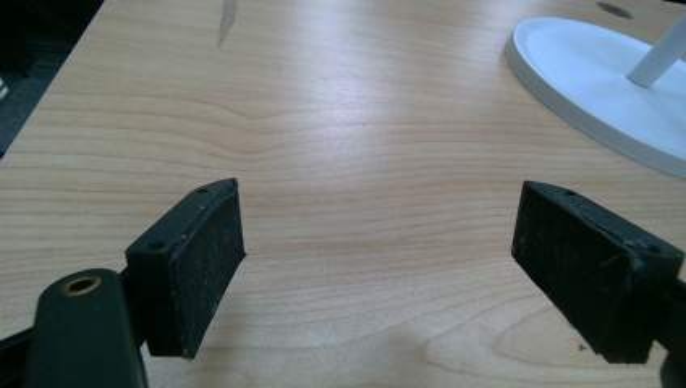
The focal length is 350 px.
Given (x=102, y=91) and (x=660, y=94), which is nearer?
(x=102, y=91)

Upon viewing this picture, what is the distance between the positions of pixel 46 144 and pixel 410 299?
155mm

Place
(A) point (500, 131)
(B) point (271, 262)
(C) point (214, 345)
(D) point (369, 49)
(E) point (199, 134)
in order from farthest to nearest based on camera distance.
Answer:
(D) point (369, 49) → (A) point (500, 131) → (E) point (199, 134) → (B) point (271, 262) → (C) point (214, 345)

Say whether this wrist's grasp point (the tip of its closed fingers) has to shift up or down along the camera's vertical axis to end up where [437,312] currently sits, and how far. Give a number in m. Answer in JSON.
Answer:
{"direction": "down", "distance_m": 0.041}

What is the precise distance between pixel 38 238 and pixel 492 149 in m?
0.206

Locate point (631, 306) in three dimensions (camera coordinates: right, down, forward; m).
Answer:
(0.052, 0.020, 0.062)

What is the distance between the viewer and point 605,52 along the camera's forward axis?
309mm

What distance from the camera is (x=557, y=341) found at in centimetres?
12.7

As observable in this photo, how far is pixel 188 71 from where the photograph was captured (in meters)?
0.187

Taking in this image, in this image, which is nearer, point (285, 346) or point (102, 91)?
point (285, 346)

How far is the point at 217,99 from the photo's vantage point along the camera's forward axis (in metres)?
0.178

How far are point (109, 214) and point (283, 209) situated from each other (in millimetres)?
62

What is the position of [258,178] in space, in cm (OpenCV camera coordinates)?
(-3.6, -0.7, 14.9)

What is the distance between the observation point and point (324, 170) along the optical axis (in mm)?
160

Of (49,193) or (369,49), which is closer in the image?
(49,193)

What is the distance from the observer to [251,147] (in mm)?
160

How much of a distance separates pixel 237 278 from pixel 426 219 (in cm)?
8.2

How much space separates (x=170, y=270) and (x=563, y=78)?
0.290m

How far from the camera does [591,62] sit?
0.288 m

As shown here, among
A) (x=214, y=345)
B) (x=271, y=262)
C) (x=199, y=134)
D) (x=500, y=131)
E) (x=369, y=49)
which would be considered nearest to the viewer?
(x=214, y=345)

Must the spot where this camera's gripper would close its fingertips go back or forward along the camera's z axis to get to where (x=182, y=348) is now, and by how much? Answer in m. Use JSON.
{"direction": "back", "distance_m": 0.044}

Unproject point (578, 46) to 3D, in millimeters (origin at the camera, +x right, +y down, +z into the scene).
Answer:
(206, -130, 305)

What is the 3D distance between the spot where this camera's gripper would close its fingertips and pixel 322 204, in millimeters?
40

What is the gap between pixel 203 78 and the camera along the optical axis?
186 mm

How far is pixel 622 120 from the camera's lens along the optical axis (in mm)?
230

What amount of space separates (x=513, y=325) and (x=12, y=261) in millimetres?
169

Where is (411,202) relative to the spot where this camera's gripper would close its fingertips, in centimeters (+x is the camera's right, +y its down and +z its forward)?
(2.1, 0.2, 4.6)
